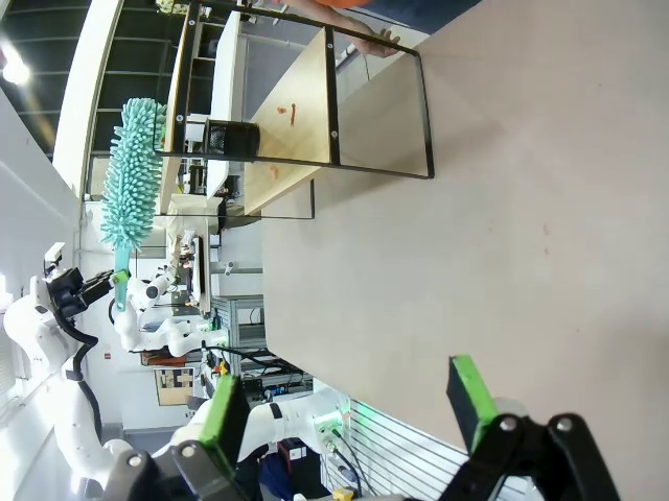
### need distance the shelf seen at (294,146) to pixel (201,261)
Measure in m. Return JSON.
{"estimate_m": 1.913}

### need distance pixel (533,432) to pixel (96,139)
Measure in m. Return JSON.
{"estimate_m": 6.370}

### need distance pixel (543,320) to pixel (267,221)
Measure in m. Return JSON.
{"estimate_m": 0.929}

